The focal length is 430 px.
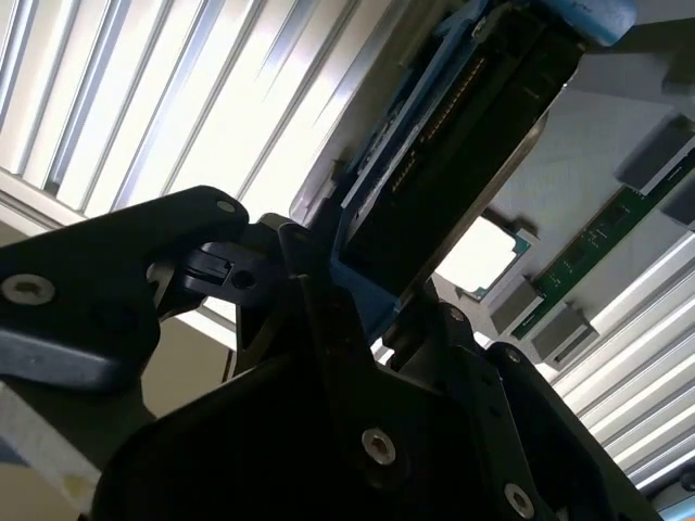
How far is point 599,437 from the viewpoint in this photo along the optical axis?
0.333 metres

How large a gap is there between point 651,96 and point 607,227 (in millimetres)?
71

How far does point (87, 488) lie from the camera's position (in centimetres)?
5.6

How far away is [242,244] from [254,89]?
0.508 ft

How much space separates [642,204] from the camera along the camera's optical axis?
0.763 ft

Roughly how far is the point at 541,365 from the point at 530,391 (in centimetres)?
22.2

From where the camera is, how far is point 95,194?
266 mm

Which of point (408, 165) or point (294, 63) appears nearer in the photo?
point (408, 165)

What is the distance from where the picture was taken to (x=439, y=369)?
0.333 ft

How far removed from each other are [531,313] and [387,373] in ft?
0.694

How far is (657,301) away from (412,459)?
0.284m

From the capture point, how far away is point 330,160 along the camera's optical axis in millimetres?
247

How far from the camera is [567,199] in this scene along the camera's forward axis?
243mm

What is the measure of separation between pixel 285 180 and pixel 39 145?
149 millimetres

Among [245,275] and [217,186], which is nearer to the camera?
[245,275]

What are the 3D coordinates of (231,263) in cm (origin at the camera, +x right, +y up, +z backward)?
(-2.9, -0.1, -10.7)

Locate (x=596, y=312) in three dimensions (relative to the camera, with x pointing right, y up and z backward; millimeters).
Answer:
(160, -33, -273)

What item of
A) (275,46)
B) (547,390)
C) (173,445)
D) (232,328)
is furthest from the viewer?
(232,328)

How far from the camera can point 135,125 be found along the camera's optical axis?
0.246 meters

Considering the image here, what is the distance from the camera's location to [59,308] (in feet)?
0.215

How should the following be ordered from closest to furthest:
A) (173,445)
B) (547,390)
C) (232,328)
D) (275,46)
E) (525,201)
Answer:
(173,445) < (547,390) < (275,46) < (525,201) < (232,328)

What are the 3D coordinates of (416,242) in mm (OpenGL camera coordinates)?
(20, 5, -124)

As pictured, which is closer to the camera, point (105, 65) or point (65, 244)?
point (65, 244)
